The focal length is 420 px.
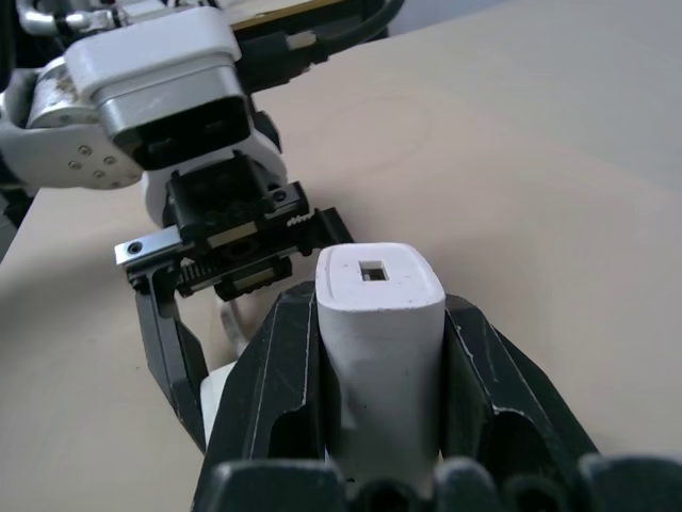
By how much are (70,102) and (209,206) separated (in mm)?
96

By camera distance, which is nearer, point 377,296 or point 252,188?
point 377,296

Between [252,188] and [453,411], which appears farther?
[252,188]

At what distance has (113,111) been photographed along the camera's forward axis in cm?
11.6

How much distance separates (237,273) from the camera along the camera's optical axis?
18.2cm

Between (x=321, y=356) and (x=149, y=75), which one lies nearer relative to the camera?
(x=321, y=356)

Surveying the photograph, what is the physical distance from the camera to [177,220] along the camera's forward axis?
15.5 centimetres

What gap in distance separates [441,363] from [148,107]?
0.103 metres

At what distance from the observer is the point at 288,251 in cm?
18.5

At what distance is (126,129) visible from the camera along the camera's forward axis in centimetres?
11.8

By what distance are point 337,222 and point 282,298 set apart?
3.86 inches

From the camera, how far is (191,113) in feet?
0.403

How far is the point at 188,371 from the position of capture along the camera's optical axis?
0.142m

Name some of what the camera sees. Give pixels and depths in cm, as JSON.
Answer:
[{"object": "white charger", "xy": [380, 321], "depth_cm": 6.7}]

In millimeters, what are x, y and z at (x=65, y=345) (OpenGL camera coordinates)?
(-143, -48, -222)

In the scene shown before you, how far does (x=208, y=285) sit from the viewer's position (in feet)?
0.590

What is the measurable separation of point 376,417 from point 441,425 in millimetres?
13

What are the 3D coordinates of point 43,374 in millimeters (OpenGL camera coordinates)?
(-145, -60, -207)
